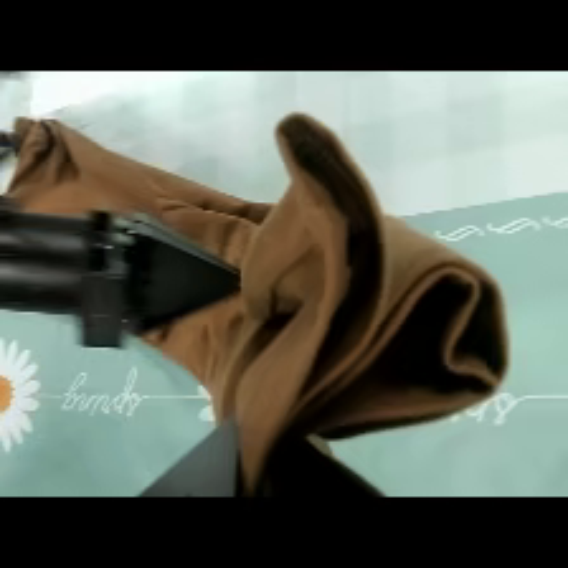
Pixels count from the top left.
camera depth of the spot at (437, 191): 0.43 m
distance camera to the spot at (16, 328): 0.62 m
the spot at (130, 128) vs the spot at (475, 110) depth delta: 0.15 m
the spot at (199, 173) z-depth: 0.54 m
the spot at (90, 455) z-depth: 0.55 m
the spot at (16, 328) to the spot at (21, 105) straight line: 0.25 m
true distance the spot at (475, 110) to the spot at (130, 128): 0.32 m
